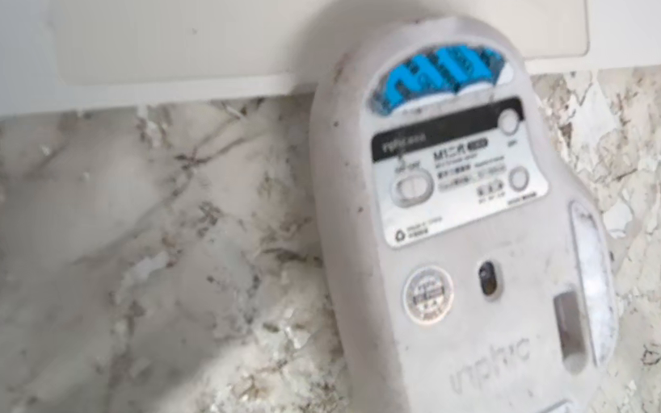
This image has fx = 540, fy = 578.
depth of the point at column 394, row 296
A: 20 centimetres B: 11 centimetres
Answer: B
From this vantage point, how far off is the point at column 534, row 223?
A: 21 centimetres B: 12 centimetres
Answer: B
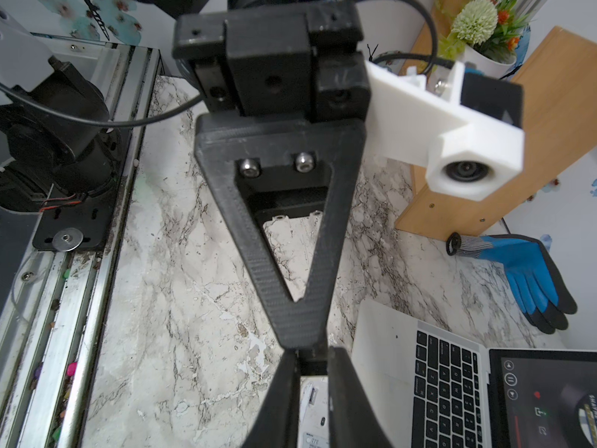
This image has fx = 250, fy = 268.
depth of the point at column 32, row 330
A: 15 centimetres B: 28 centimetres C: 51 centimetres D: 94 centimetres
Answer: B
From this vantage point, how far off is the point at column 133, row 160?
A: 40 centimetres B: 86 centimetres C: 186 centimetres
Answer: A
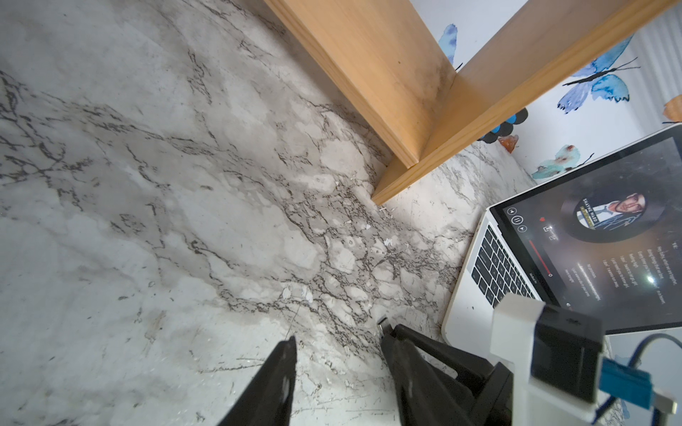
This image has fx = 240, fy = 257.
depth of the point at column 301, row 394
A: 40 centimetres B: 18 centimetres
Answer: B
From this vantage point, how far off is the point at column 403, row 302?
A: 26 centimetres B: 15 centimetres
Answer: A
